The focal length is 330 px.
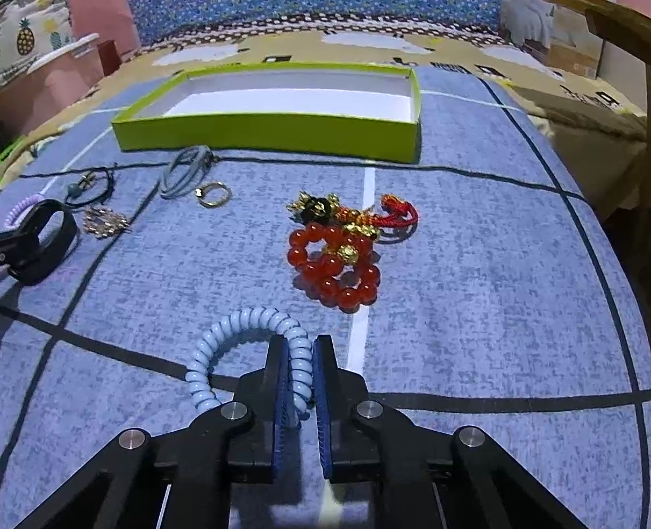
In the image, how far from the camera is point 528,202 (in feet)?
0.658

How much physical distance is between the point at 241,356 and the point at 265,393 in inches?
2.26

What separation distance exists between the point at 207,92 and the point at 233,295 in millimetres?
325

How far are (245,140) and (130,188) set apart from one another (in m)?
0.101

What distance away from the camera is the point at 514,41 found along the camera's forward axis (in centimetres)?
97.5

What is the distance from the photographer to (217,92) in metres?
0.354

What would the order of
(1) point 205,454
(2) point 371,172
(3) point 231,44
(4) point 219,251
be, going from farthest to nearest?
(3) point 231,44
(2) point 371,172
(4) point 219,251
(1) point 205,454

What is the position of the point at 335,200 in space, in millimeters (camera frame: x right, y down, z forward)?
(6, -36, 185)

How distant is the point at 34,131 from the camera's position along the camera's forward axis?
1.869 feet

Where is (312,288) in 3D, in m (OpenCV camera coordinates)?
(-0.006, 0.012, 0.159)

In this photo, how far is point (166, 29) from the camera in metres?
1.117

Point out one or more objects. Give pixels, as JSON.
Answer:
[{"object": "red bead bracelet", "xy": [334, 267]}, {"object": "wooden chair", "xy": [649, 63]}, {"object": "light blue coil tie", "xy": [219, 336]}]

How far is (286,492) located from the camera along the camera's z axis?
0.096 m

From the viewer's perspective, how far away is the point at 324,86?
1.093 feet

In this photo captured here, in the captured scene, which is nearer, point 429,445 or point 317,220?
point 429,445

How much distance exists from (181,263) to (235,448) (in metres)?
0.130

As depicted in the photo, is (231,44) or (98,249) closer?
(98,249)

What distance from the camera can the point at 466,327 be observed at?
14.2cm
